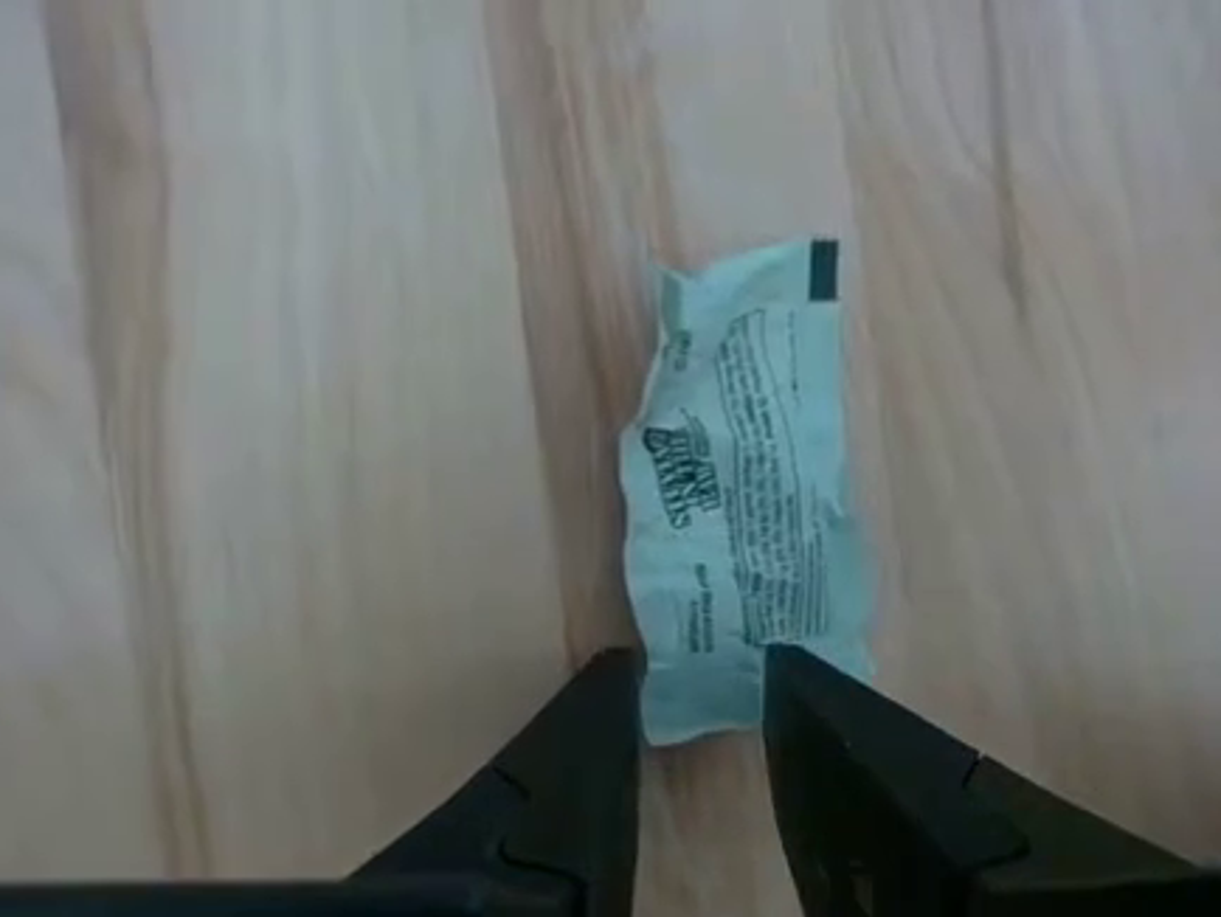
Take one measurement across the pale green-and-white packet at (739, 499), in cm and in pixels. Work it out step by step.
Physical span ~ 5.5 cm
Edge pixels: (718, 262), (759, 719)
Apparent span = sqrt((759 - 718)**2 + (719 - 262)**2) = 459 px
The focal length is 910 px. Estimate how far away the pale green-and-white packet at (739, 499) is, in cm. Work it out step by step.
Distance from the camera = focal length * physical span / apparent span = 910 * 5.5 / 459 = 10.9 cm
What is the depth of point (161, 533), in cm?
9.7
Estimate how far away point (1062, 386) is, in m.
0.129
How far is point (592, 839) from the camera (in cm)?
6.3
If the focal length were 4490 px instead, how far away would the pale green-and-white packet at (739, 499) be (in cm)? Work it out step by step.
Distance from the camera = focal length * physical span / apparent span = 4490 * 5.5 / 459 = 53.8 cm
